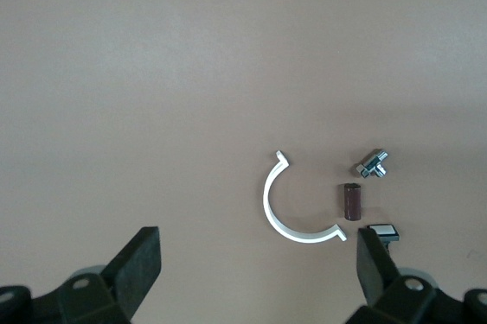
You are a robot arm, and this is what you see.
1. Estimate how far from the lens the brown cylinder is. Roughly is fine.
59 cm
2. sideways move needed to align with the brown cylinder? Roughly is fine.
14 cm right
